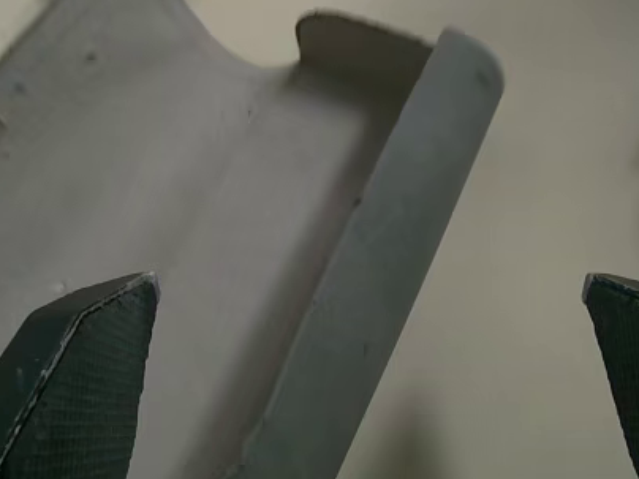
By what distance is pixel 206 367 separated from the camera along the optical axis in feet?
0.461

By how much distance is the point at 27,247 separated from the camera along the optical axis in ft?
0.500

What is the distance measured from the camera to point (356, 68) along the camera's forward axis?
0.569ft

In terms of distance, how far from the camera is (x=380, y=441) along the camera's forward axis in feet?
0.423

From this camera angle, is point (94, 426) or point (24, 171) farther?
point (24, 171)

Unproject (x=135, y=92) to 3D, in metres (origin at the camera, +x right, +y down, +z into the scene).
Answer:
(-0.052, -0.041, 0.173)

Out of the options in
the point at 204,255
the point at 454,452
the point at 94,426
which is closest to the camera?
the point at 94,426

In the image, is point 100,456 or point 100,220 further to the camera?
point 100,220

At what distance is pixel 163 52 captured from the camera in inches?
7.14

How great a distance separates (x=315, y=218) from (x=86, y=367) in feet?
0.299

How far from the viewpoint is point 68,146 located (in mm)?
158

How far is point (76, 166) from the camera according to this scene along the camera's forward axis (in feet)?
0.526

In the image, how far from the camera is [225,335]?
0.473ft

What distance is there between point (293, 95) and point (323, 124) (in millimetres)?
15

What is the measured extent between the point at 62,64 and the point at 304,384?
0.104 m

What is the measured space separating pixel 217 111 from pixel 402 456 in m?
0.109

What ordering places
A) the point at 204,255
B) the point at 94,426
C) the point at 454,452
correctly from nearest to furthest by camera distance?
the point at 94,426 < the point at 454,452 < the point at 204,255

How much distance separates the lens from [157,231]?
0.530ft

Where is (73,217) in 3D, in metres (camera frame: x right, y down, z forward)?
(-0.064, -0.006, 0.162)

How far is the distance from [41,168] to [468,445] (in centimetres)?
11.8

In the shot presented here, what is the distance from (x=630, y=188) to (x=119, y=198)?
0.132 metres

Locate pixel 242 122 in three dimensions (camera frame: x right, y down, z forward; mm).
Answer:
(-22, -33, 178)

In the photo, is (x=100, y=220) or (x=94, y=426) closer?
(x=94, y=426)
